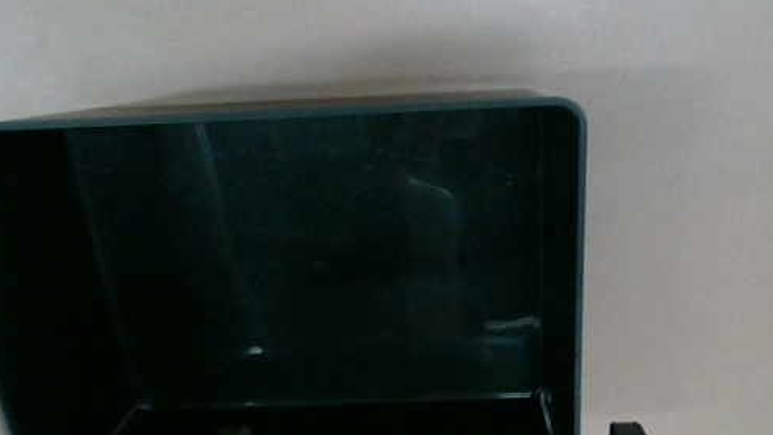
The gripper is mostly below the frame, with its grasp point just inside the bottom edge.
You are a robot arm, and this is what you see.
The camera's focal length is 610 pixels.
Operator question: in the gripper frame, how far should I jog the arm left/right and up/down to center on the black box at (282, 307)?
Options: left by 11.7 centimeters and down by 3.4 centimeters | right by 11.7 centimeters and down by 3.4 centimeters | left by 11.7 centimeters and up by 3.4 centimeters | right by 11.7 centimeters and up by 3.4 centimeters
left by 11.7 centimeters and down by 3.4 centimeters

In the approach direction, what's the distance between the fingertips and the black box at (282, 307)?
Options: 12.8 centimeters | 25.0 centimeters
25.0 centimeters

